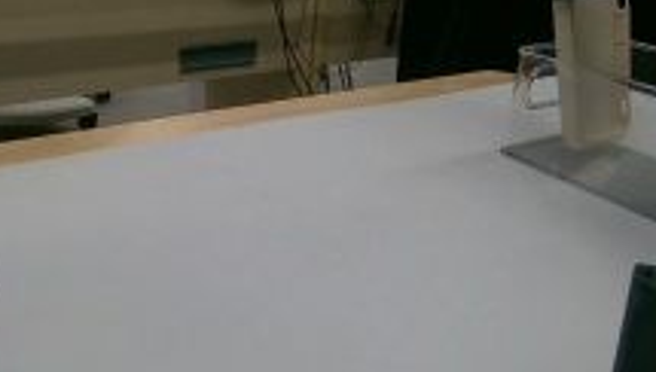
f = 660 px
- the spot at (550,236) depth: 0.38 metres
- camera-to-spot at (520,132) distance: 0.49 metres
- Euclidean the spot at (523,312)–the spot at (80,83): 1.36 metres
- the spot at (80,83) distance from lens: 1.47 metres
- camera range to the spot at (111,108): 2.13 metres
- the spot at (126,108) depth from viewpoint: 2.15 metres
